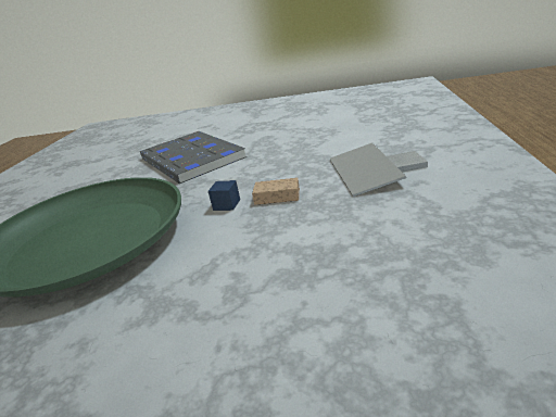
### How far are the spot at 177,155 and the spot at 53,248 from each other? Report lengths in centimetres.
27.6

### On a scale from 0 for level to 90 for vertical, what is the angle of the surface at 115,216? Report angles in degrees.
0

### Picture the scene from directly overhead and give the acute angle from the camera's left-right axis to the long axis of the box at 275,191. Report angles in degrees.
4

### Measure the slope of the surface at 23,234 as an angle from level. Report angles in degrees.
28

